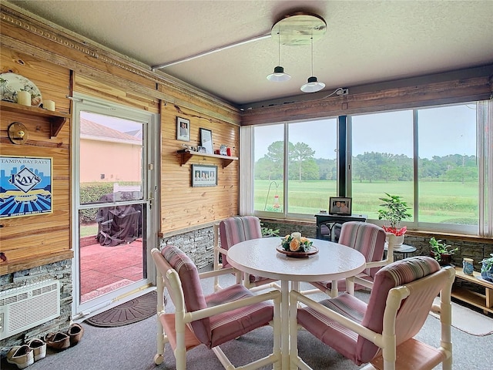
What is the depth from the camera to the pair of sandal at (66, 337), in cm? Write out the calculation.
Edges: (46, 345), (83, 330)
Physical size across the line of sight: about 33.2 cm
Apparent size = sqrt((83 - 46)^2 + (345 - 330)^2) = 40 px
Focal length: about 260 px
Distance = focal length * physical size / apparent size = 260 * 33.2 / 40 = 215.8 cm
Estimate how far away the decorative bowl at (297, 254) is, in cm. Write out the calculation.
Edges: (276, 250), (318, 250)
Physical size across the line of sight: about 34.2 cm
Apparent size = 318 - 276 = 42 px
Distance = focal length * physical size / apparent size = 260 * 34.2 / 42 = 211.7 cm
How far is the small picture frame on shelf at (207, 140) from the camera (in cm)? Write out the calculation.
Edges: (205, 129), (207, 153)
Physical size across the line of sight: about 38.4 cm
Apparent size = sqrt((207 - 205)^2 + (153 - 129)^2) = 24 px
Distance = focal length * physical size / apparent size = 260 * 38.4 / 24 = 416.0 cm
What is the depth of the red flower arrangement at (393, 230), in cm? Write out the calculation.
Edges: (382, 227), (406, 228)
Physical size across the line of sight: about 31.1 cm
Apparent size = sqrt((406 - 382)^2 + (228 - 227)^2) = 24 px
Distance = focal length * physical size / apparent size = 260 * 31.1 / 24 = 336.9 cm
